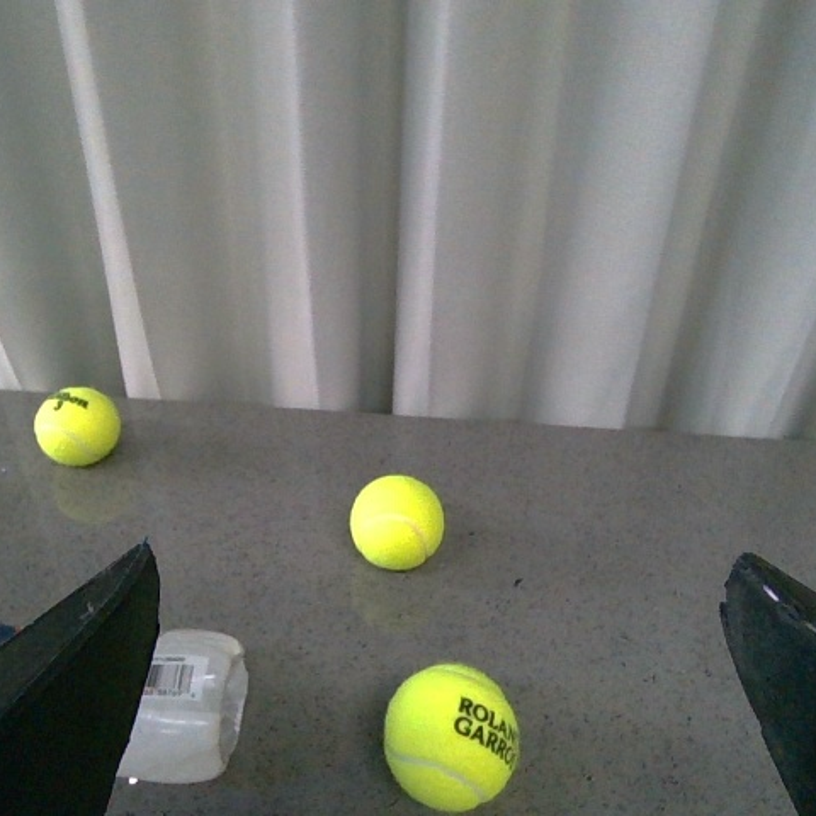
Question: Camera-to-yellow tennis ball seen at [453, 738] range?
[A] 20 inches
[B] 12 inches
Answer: B

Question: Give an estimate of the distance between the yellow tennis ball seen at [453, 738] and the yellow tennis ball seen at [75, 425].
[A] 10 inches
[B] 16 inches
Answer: B

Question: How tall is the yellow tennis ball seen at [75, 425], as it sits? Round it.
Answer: 3 inches

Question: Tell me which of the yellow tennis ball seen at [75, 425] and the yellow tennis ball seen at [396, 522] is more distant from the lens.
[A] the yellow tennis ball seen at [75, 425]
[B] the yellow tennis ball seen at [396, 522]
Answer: A

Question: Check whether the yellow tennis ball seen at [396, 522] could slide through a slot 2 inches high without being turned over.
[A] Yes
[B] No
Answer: B

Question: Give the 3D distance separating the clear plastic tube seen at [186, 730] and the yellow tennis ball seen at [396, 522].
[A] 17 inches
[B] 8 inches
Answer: B

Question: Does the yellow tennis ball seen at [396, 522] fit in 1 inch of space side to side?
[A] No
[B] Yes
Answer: A

